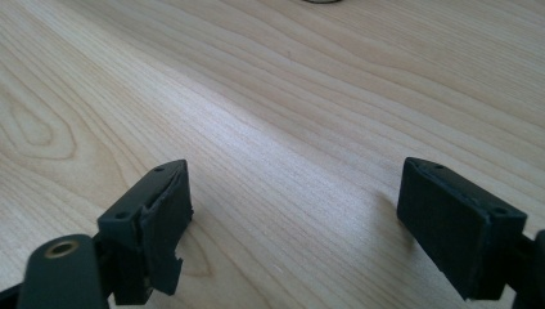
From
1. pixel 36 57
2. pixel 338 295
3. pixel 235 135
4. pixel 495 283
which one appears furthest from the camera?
pixel 36 57

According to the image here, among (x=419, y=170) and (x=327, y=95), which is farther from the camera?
(x=327, y=95)

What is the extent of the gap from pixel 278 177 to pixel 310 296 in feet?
0.14

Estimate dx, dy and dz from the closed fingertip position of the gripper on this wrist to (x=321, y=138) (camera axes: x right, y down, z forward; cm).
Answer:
(1.3, -1.3, 0.8)

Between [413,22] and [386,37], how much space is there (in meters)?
0.02

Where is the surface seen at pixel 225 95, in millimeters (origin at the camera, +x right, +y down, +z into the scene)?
(-22, -27, 132)

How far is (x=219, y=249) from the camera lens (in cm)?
9.9

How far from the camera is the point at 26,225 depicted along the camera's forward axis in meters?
0.10

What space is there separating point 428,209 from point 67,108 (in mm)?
151

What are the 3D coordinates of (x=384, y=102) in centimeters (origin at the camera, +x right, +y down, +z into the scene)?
(5.3, -2.4, 13.0)

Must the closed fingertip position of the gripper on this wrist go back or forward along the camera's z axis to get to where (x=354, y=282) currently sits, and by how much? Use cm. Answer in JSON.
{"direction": "back", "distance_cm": 1.8}

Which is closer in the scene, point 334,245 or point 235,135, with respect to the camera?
point 334,245

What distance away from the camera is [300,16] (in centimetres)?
16.0

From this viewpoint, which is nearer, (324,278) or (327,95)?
(324,278)

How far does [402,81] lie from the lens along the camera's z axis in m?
0.14

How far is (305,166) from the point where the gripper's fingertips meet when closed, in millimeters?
5

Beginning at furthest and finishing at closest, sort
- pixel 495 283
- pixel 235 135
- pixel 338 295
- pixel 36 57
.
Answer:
1. pixel 36 57
2. pixel 235 135
3. pixel 338 295
4. pixel 495 283

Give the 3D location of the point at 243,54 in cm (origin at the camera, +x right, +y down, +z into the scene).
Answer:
(-1.5, -5.2, 14.5)

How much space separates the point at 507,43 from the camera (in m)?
0.15

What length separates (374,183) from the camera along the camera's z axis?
0.364ft

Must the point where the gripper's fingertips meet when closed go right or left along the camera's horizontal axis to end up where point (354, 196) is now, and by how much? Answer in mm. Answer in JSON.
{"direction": "right", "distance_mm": 23}

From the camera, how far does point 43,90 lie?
5.25 inches

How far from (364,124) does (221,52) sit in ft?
0.27

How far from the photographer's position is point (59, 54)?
0.14 m

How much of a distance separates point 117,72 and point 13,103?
4.8cm

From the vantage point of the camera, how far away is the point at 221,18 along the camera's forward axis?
0.522ft

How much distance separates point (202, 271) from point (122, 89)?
0.09m
